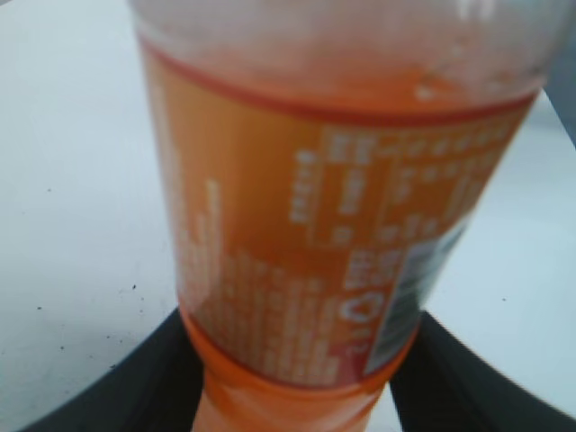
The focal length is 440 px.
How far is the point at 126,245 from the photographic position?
0.675 ft

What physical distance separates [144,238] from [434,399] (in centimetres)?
15.7

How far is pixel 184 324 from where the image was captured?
0.333 feet

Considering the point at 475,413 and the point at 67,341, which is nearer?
the point at 475,413

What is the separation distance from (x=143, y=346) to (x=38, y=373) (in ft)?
0.300

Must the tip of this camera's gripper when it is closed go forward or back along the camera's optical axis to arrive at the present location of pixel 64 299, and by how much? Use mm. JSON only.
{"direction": "forward", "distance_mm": 61}

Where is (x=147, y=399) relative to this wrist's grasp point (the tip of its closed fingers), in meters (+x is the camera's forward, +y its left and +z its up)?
(-0.044, 0.027, 0.002)

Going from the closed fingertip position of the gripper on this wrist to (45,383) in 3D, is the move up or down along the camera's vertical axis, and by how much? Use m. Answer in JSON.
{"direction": "down", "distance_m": 0.028}

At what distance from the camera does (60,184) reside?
0.234m

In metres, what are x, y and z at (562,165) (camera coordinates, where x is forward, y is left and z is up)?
(0.278, -0.171, 0.023)

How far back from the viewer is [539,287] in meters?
0.206

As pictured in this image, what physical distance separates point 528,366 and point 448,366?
117 mm

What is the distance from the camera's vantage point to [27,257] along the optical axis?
0.196 meters

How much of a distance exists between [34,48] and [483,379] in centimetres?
39.1

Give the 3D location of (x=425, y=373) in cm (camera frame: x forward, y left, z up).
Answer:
(9.2, -2.8, -3.5)

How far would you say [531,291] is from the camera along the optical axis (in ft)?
0.668

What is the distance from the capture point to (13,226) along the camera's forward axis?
0.685 feet

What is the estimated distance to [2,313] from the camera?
0.571 feet

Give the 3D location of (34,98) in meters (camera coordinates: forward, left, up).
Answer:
(0.297, 0.168, 0.068)

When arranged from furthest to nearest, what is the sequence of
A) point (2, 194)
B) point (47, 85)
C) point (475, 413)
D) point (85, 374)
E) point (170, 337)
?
point (47, 85)
point (2, 194)
point (85, 374)
point (170, 337)
point (475, 413)

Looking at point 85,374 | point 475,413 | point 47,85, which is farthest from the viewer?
point 47,85

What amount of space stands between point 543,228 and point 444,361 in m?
0.182

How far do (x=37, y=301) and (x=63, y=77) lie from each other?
7.90 inches

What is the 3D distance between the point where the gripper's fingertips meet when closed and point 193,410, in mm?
32

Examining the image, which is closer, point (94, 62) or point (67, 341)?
point (67, 341)

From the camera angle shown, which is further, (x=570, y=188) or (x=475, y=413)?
(x=570, y=188)

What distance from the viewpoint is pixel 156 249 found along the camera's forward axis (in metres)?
0.205
